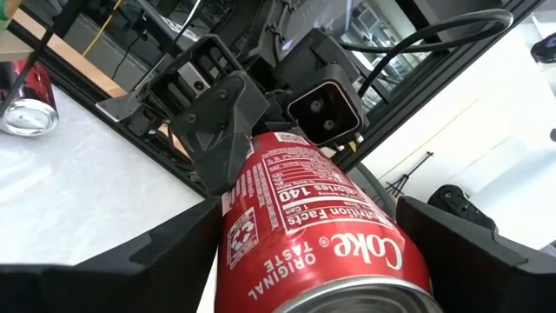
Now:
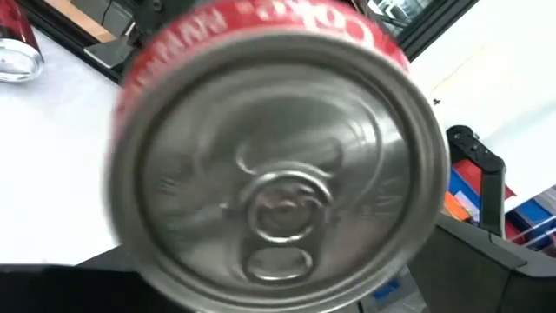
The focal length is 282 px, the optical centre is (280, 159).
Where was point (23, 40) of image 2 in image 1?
[42, 99]
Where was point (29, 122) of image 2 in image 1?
[36, 174]
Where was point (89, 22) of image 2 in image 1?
[102, 77]
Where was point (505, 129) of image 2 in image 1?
[497, 181]
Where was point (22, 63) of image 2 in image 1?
[38, 119]
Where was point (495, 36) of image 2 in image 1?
[480, 94]
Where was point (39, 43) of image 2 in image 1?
[56, 98]
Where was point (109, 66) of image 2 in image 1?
[117, 120]
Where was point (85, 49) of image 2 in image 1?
[97, 104]
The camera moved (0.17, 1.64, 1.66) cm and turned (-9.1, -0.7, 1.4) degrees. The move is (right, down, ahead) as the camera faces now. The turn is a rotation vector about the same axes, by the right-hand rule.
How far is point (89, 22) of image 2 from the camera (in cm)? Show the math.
Same point in image 1: (102, 77)
Lens distortion: small
Without the rotation = (102, 77) rotated by (9.1, 0.7, -1.4) degrees = (94, 31)
Shift in y = 31 - 22 = 9 px, too small to triangulate
Estimated depth: about 61.5 cm
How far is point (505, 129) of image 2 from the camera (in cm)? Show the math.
Same point in image 1: (497, 181)
Lens distortion: small
Without the rotation = (497, 181) rotated by (9.1, 0.7, -1.4) degrees = (503, 131)
Shift in x = 503 - 505 = -2 px, too small to triangulate
Estimated depth: about 258.8 cm
